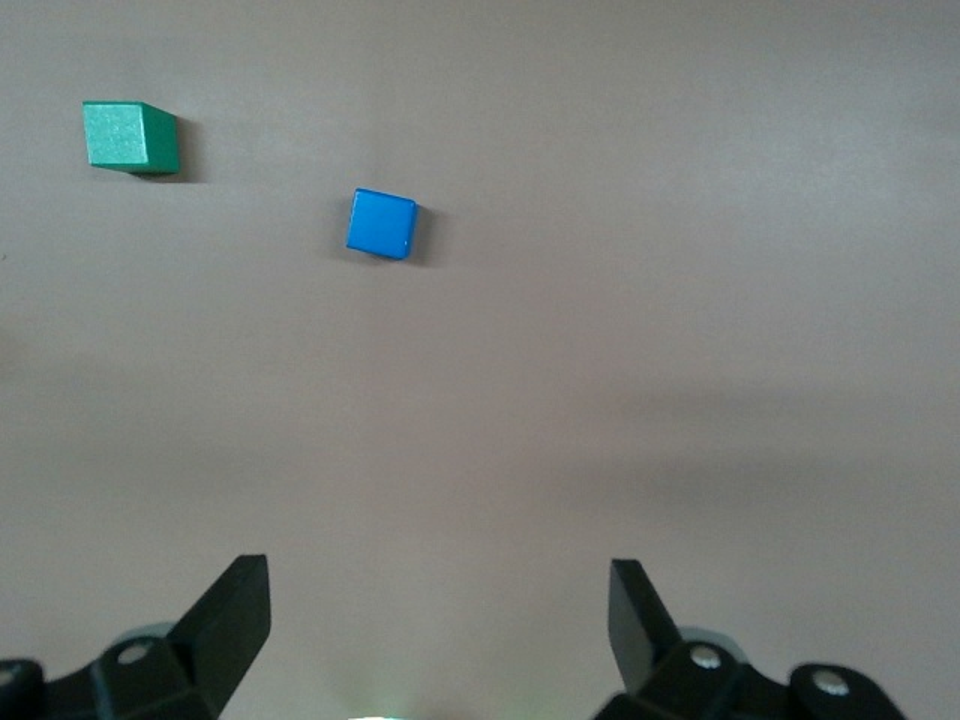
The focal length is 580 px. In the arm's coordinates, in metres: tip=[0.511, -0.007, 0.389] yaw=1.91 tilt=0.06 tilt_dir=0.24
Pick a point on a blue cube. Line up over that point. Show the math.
Blue cube: at (381, 218)
Going straight down, the gripper lands at: (470, 353)
Error right in the image ~ -0.071 m
Error up in the image ~ 0.123 m
Image right, in the arm's axes = (cos(yaw), sin(yaw)) = (cos(1.91), sin(1.91)) = (-0.333, 0.943)
Image up, in the arm's axes = (-sin(yaw), cos(yaw)) = (-0.943, -0.333)
Move = error right * image right + error up * image up = -0.071 * (-0.333, 0.943) + 0.123 * (-0.943, -0.333) = (-0.092, -0.108) m
Goal = tip + move = (0.511, -0.007) + (-0.092, -0.108) = (0.419, -0.115) m
Distance to move = sqrt((-0.092)**2 + (-0.108)**2) = 0.142 m
Lined up before moving (within 0.02 m)? 0.142 >= 0.02, so no
